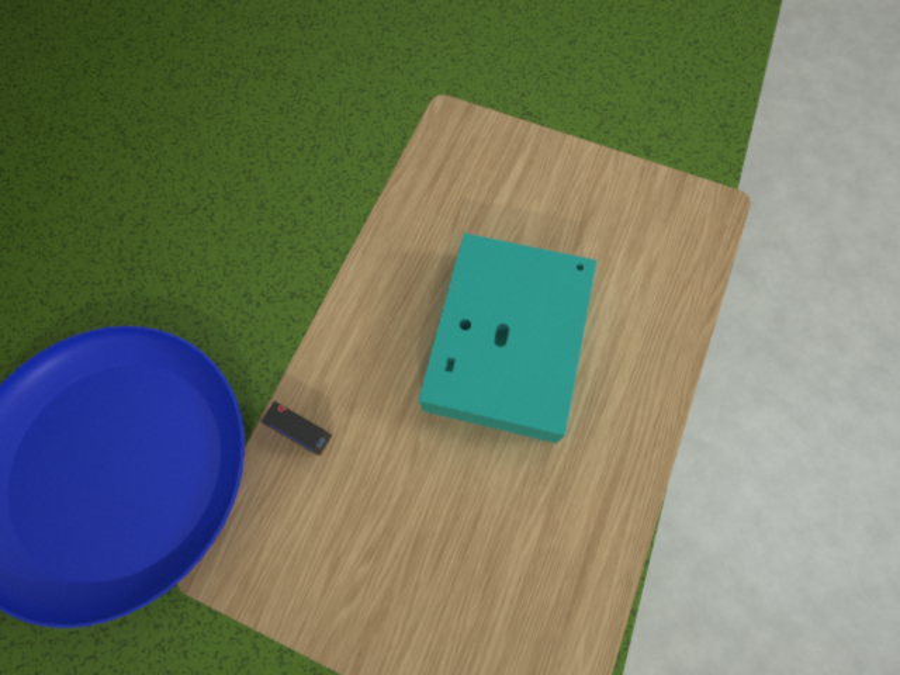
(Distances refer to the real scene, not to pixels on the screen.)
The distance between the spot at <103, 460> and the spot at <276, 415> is 165mm.
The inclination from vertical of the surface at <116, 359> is 66 degrees.
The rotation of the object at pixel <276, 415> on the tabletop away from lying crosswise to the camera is 29 degrees.
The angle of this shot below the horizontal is 71 degrees.
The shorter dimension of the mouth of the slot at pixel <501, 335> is 11mm.
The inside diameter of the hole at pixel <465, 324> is 11mm.
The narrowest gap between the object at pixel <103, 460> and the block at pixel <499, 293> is 153mm.
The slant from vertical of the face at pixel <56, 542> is 90 degrees.
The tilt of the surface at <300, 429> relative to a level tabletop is 0 degrees.
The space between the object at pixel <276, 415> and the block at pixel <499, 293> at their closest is 84mm.
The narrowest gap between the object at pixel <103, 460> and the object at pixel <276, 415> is 14mm.
